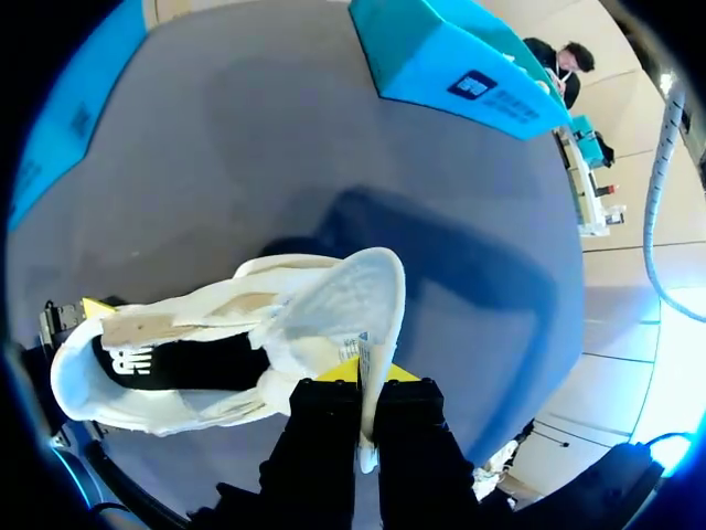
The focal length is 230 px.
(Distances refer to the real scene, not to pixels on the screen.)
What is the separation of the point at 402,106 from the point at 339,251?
212mm

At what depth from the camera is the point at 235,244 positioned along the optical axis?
17.6 cm

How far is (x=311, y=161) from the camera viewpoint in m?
0.202

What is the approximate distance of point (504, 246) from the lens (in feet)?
1.006

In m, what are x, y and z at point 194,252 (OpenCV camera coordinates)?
(-0.151, -0.017, 0.161)

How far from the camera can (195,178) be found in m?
0.159

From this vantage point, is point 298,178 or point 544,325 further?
point 544,325

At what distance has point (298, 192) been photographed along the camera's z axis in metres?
0.198

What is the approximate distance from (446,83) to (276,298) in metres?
0.305

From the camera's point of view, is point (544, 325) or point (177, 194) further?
point (544, 325)

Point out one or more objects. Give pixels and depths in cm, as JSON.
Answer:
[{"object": "insole", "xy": [204, 364], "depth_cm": 14.3}]

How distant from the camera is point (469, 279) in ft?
0.898

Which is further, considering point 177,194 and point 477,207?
point 477,207

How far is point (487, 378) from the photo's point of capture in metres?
0.290

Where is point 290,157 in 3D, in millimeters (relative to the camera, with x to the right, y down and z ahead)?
(-74, -109, 195)

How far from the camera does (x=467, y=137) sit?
28.8 cm

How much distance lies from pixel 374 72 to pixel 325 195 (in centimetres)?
20.0

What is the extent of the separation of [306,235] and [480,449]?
45.6 cm
